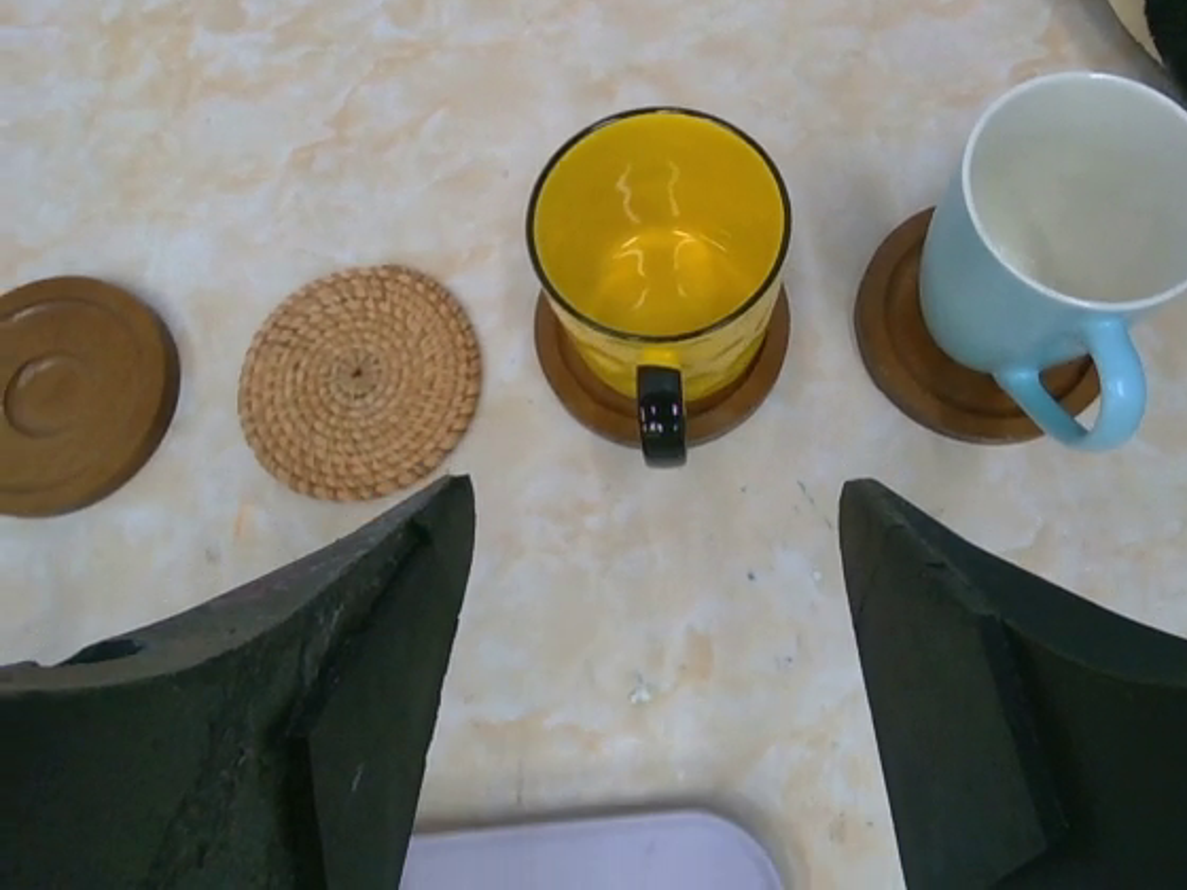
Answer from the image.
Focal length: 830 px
Q1. distance from the dark brown coaster at (940, 393) to the woven tan coaster at (361, 376)? Answer in m. Digits only.
A1. 0.246

Q2. Work out how far the blue handle is from the camera's viewpoint. Answer in m. Digits only.
A2. 0.246

Q3. Does the woven tan coaster at (361, 376) measure less than 0.08 m from side to side?
A3. No

Q4. The dark brown coaster at (940, 393) is how far from the camera? Answer in m. Digits only.
A4. 0.341

Q5. Estimate the distance from the camera to the woven tan coaster at (361, 376). Answer in m. Digits only.
A5. 0.360

